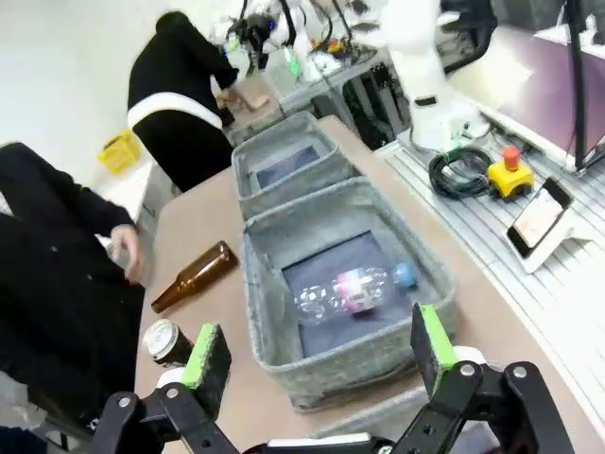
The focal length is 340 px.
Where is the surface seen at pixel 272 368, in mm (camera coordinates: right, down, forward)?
(-28, 129, 307)

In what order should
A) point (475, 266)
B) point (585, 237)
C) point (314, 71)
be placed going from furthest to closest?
point (314, 71), point (585, 237), point (475, 266)

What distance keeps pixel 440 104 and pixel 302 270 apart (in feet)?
1.732

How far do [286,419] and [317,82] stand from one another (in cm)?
171.1

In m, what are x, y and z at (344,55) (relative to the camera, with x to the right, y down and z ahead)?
(0.242, -1.018, 1.790)

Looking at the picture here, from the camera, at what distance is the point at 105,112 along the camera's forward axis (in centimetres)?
234.5

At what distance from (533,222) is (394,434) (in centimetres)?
43.3

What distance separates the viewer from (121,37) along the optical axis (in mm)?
2172

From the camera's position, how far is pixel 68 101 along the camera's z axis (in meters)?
2.050

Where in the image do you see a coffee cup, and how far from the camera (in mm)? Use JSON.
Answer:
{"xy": [168, 340], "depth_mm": 387}

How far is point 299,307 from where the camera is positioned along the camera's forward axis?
495 millimetres

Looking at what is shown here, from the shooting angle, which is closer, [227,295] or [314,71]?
[227,295]

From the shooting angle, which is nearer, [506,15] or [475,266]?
[475,266]

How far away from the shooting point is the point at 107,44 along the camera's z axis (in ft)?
7.063

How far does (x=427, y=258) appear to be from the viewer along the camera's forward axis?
1.248 feet

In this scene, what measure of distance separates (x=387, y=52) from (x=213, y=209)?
4.849ft

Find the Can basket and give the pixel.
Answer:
(283, 193)

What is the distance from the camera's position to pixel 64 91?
6.613ft

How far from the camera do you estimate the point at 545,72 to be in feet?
2.483
